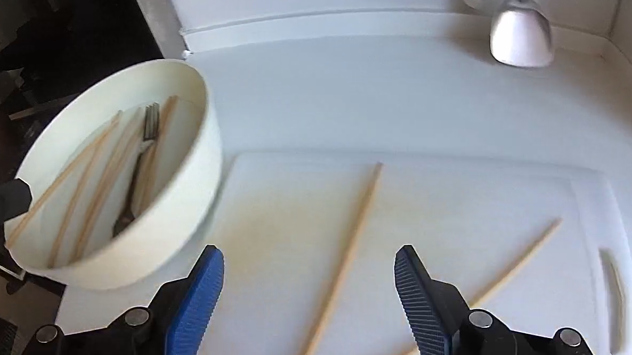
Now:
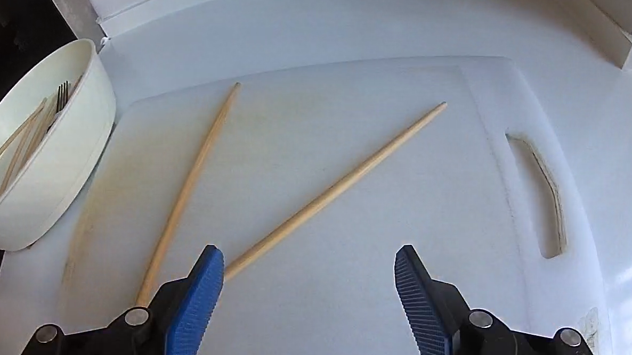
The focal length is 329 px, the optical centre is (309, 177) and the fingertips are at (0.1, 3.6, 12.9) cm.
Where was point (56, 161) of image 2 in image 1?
[170, 214]
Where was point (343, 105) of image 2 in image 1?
[481, 208]
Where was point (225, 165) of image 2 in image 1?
[377, 256]
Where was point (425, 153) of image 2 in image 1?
[545, 267]
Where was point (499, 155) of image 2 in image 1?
[594, 272]
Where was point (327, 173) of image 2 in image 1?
[474, 279]
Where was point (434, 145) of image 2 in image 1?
[551, 259]
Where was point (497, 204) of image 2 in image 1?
[588, 311]
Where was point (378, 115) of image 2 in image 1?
[510, 225]
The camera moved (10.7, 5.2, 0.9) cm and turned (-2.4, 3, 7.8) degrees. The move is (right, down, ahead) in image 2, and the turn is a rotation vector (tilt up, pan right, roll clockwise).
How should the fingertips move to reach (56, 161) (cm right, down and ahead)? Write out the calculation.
Same point in image 1: (170, 214)
Lens distortion: too large to triangulate
Estimated depth ≈ 22.5 cm
Right of the camera ≈ -22.2 cm
Down from the camera ≈ -1.4 cm
Offset = (right, down, depth) − fingertips = (-22.2, -1.4, 22.5) − (0.1, 3.6, 12.9) = (-22.3, -5.0, 9.6) cm
Between the fingers? no
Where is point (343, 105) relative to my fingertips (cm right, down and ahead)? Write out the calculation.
Same point in image 1: (481, 208)
Lens distortion: too large to triangulate
Estimated depth ≈ 24.4 cm
Right of the camera ≈ 2.6 cm
Down from the camera ≈ -5.5 cm
Offset = (right, down, depth) − fingertips = (2.6, -5.5, 24.4) − (0.1, 3.6, 12.9) = (2.5, -9.1, 11.5) cm
Between the fingers? no
